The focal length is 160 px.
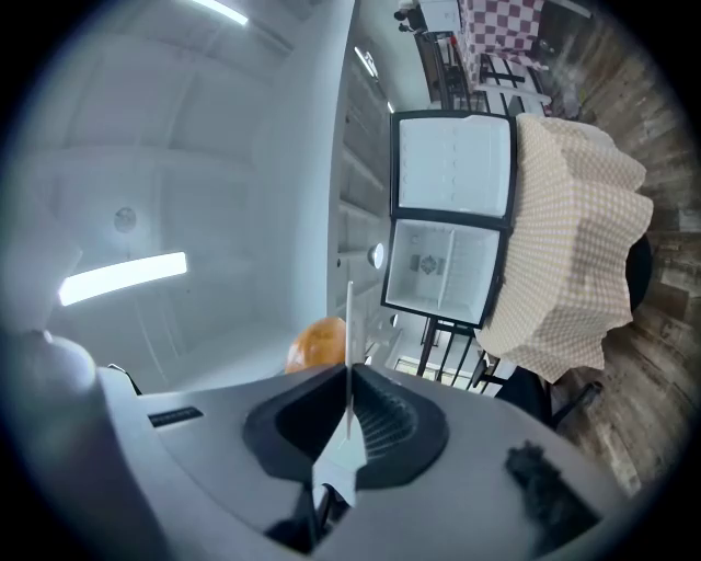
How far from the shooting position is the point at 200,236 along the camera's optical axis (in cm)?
169.5

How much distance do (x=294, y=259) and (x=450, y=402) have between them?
216.2cm

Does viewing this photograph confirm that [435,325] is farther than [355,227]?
No

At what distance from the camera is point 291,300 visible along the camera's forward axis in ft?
7.243

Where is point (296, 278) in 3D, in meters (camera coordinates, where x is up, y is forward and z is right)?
(0.015, 2.089, -0.728)

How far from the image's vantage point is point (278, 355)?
1850 millimetres

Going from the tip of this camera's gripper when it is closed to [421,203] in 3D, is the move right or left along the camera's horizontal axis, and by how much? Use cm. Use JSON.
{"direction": "right", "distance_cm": 25.7}

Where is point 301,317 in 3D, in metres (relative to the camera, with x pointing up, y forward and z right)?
(-0.511, 2.188, -0.693)

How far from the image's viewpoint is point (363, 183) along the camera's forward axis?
4776 millimetres

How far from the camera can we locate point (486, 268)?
0.572m

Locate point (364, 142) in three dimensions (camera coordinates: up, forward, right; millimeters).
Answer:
(3937, 3948, 343)

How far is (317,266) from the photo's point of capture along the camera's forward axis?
1884 millimetres

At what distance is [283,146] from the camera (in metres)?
1.825

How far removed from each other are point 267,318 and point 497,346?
115.58 inches

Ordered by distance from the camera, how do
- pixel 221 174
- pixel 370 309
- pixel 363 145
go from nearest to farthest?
1. pixel 221 174
2. pixel 363 145
3. pixel 370 309

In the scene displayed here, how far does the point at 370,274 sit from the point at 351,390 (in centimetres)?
576.9

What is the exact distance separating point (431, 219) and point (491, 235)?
10.38 inches

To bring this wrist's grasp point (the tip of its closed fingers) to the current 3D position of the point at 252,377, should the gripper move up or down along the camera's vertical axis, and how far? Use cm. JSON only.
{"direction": "down", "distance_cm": 97.0}

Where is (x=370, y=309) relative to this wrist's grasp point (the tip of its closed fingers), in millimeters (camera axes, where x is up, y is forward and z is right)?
(-1044, 5952, 696)

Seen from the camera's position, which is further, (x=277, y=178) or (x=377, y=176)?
(x=377, y=176)

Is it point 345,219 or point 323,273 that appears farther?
point 345,219

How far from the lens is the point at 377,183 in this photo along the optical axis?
5163mm

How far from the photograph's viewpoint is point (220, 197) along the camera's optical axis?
181.1cm

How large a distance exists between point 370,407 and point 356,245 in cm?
514.9

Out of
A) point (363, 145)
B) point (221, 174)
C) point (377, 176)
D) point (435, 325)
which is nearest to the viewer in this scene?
point (435, 325)

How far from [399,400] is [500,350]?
2.146 ft

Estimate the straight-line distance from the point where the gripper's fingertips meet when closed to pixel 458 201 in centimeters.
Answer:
61.8
